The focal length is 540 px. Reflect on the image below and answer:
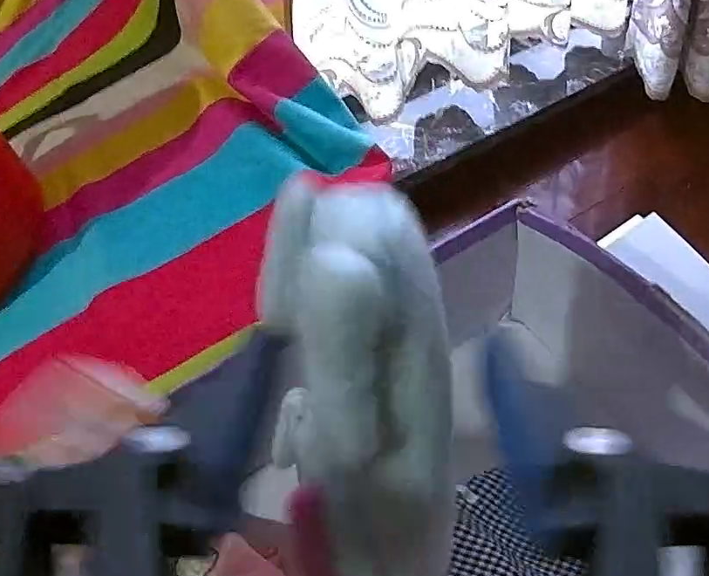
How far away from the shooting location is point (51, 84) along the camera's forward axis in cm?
45.0

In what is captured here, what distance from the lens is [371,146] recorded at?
1.018 ft

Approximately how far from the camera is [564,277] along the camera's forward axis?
25.5 centimetres

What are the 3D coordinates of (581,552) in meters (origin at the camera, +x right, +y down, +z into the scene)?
(0.032, 0.040, 0.067)

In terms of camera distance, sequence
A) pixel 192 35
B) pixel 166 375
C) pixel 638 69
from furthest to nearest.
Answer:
pixel 638 69 > pixel 192 35 > pixel 166 375

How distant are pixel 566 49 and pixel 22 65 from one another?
3.502ft

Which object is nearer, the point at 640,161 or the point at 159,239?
the point at 159,239

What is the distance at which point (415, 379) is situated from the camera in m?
0.11

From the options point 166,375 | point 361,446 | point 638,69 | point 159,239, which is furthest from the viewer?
point 638,69

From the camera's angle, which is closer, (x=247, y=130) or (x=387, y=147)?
(x=247, y=130)

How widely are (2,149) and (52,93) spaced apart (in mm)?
190

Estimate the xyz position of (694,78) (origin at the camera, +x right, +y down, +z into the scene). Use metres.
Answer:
(0.703, -0.405, 0.885)

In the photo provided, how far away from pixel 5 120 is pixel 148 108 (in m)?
0.20

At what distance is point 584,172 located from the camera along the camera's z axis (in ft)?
3.37

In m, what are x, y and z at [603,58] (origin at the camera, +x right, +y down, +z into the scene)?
(0.563, -0.501, 1.041)

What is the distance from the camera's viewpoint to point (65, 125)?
0.40m

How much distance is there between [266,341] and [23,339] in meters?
0.24

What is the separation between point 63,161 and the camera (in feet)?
1.20

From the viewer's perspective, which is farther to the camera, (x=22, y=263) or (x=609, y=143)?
(x=609, y=143)

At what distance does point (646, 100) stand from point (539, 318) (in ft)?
3.49

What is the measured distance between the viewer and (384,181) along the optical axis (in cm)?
29.2

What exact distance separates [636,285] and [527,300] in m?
0.09

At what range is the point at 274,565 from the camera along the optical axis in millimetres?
250
